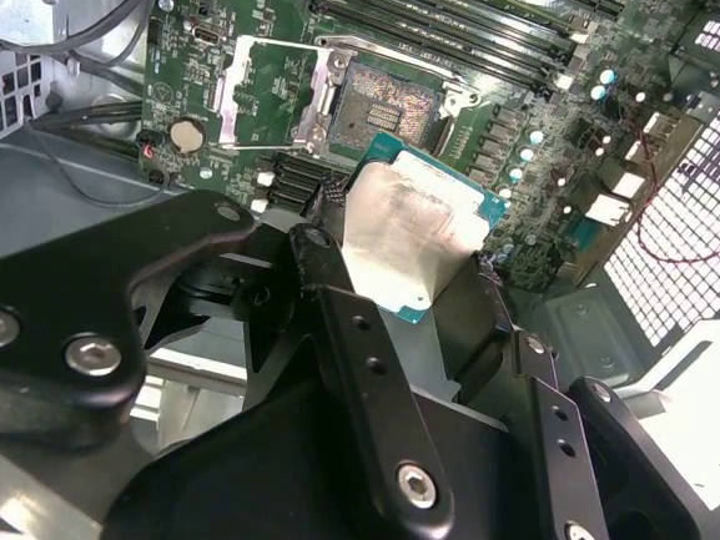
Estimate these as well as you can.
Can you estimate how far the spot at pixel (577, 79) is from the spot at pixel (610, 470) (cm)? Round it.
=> Best guess: 25 cm.
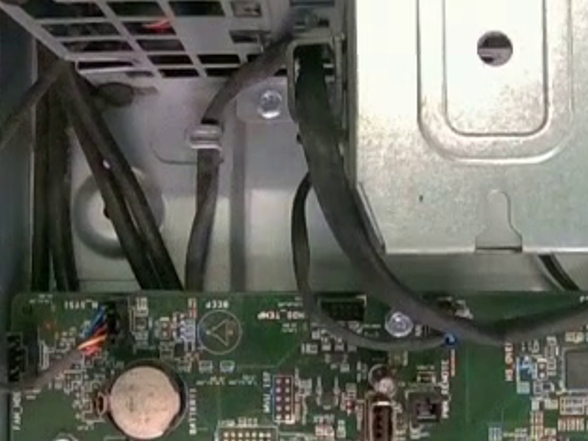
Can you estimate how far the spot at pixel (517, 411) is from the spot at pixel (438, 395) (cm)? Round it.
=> Best guess: 2 cm.
